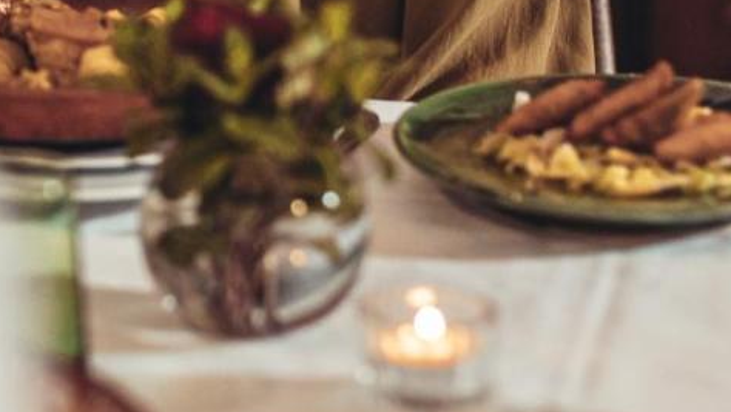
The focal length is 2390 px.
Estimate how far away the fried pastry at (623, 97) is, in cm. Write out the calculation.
Endpoints: (568, 137), (676, 75)
Physical size ≈ 6.9 cm
Size in pixels = √((676 − 568)² + (137 − 75)²) = 125 px
Distance = focal length × physical size / size in pixels = 2390 × 6.9 / 125 = 131.9 cm
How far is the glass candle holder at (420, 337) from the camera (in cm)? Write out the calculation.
Endpoints: (361, 343), (497, 343)
Physical size ≈ 5.8 cm
Size in pixels = 497 − 361 = 136 px
Distance = focal length × physical size / size in pixels = 2390 × 5.8 / 136 = 101.9 cm
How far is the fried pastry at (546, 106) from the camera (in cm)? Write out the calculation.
Endpoints: (500, 132), (604, 80)
Physical size ≈ 6.5 cm
Size in pixels = √((604 − 500)² + (132 − 80)²) = 116 px
Distance = focal length × physical size / size in pixels = 2390 × 6.5 / 116 = 133.9 cm
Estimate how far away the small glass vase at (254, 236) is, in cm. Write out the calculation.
Endpoints: (138, 239), (371, 239)
Physical size ≈ 10.4 cm
Size in pixels = 371 − 138 = 233 px
Distance = focal length × physical size / size in pixels = 2390 × 10.4 / 233 = 106.7 cm
